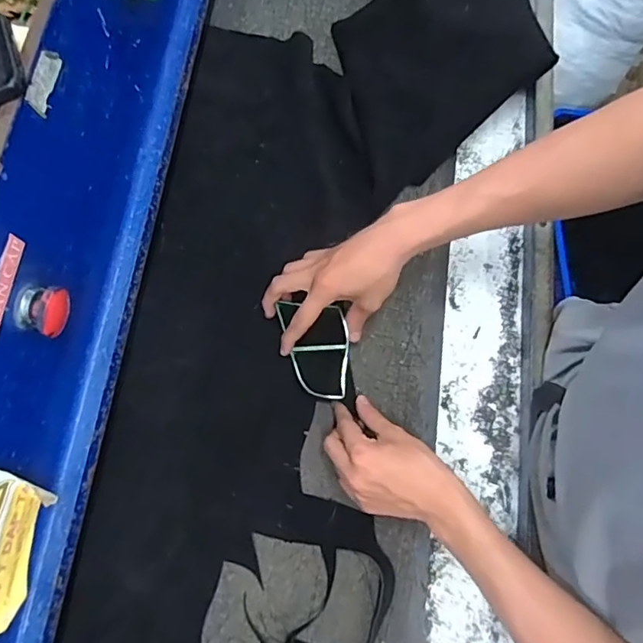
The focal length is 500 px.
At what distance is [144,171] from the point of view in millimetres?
523

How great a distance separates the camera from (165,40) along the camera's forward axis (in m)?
0.537

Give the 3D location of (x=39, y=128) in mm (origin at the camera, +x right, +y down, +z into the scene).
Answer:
(-203, -139, 337)

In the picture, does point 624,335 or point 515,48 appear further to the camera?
point 515,48

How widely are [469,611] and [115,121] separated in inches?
23.69

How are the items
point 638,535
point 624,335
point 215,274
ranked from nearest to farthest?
point 638,535 → point 624,335 → point 215,274

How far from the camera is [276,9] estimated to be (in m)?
0.688

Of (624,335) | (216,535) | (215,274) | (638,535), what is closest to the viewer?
(638,535)

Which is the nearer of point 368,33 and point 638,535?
point 638,535

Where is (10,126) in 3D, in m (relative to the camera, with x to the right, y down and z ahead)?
(-0.209, -0.131, 0.313)

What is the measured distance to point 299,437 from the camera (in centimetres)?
55.5

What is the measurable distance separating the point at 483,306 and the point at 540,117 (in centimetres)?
25.9

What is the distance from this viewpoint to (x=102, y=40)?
41.4cm

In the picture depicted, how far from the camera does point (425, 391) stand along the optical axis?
0.573 m

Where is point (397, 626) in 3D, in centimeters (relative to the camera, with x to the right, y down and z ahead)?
(7.0, 29.4, 51.7)

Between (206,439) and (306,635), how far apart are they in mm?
211

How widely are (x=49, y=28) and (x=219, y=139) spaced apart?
1.015ft

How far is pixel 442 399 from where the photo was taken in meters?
0.596

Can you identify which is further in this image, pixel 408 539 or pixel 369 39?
pixel 369 39

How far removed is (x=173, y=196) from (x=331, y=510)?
40.9 cm

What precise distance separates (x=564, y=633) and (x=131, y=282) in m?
0.461

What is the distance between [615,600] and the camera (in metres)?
0.379

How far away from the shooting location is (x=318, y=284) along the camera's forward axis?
50.2cm
